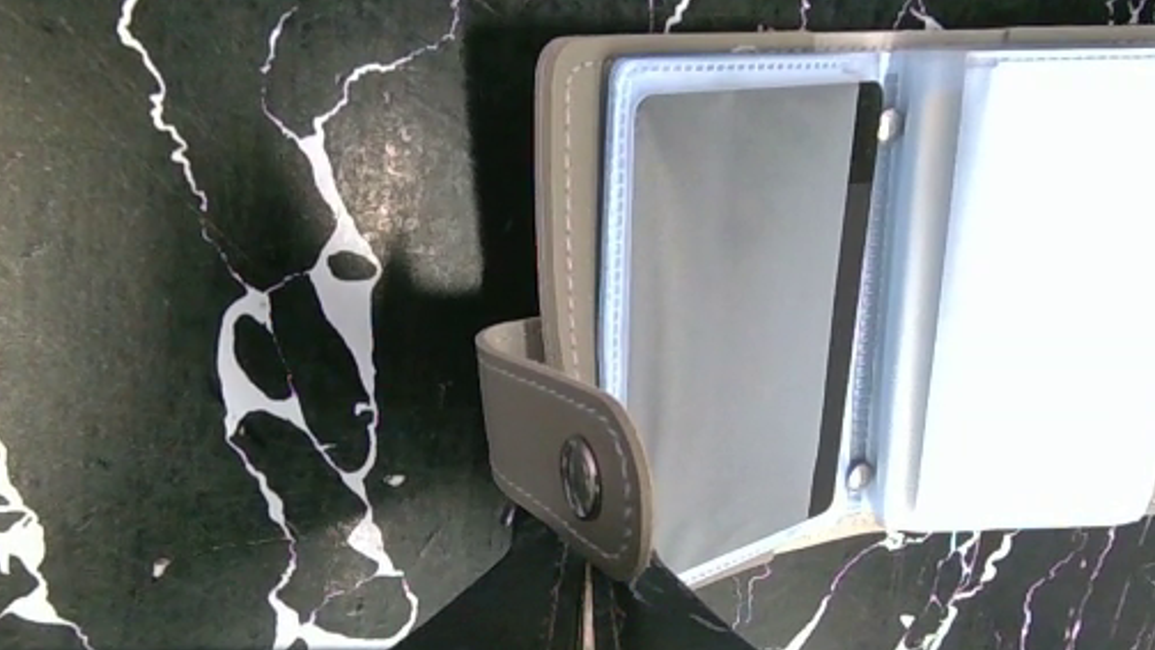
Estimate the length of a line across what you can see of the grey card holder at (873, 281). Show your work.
Real size ~ 9.8 cm
Opposite edges: (879, 33), (886, 529)
Apparent size = sqrt((886 - 879)**2 + (529 - 33)**2) = 496 px
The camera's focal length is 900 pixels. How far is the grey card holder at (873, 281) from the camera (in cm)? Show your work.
Distance = focal length * real size / apparent size = 900 * 9.8 / 496 = 17.8 cm
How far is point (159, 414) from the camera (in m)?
0.135
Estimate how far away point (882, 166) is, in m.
0.163
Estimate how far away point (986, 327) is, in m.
0.172
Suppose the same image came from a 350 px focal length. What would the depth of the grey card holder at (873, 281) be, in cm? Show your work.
Distance = focal length * real size / apparent size = 350 * 9.8 / 496 = 6.9 cm
